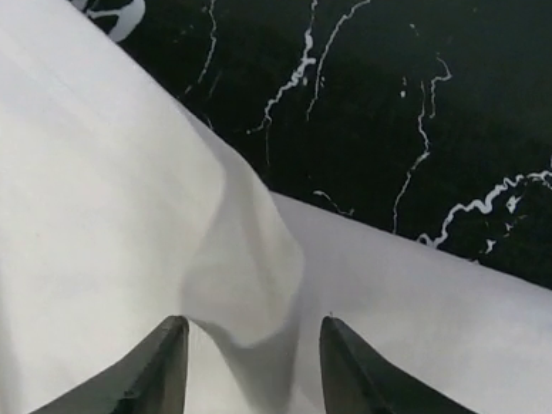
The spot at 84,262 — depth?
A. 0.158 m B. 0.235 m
A
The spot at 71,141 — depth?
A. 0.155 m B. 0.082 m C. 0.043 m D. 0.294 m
A
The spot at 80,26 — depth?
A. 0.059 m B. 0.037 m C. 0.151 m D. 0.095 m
C
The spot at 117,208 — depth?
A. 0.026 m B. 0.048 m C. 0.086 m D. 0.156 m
D
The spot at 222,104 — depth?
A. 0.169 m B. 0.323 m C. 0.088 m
A
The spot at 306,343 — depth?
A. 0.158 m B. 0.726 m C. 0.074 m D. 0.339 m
A
